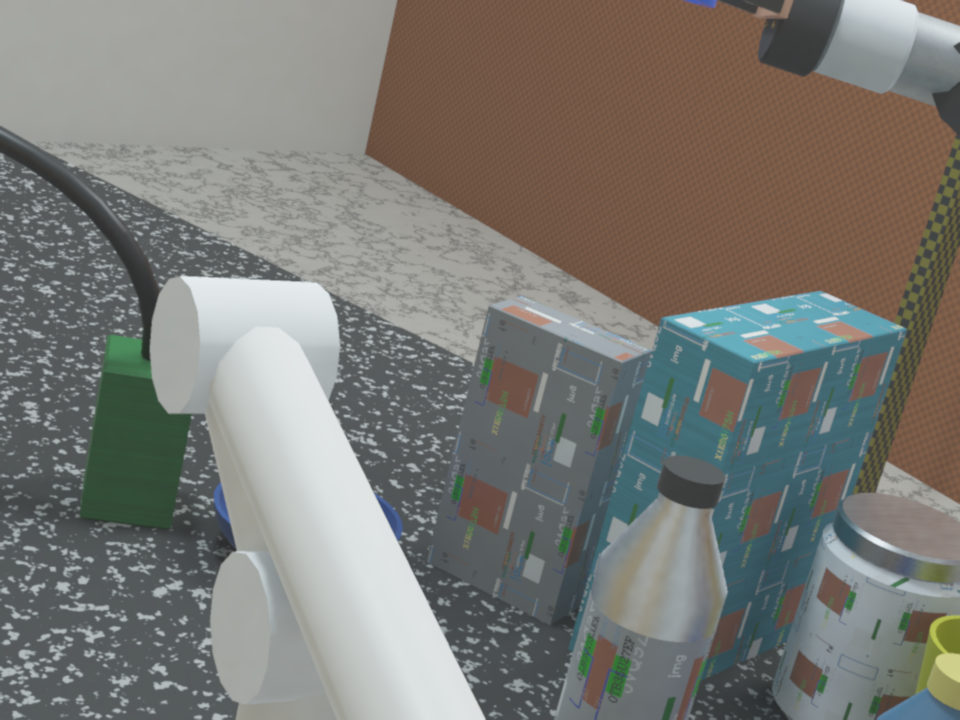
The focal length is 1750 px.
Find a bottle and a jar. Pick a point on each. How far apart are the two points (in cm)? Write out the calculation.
Bottle: at (652, 606), depth ≈ 81.7 cm
Jar: at (869, 609), depth ≈ 95.5 cm
Difference across the image ≈ 13.4 cm
Depth difference = 95.5 - 81.7 = 13.8 cm
Straight-line distance = √(difference across the image² + depth difference²) = √(13.4² + 13.8²) = 19.2 cm
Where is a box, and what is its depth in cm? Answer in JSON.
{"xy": [769, 438], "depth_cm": 96.5}
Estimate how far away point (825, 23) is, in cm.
112.8
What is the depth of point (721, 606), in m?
0.835
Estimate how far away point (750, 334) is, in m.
0.960
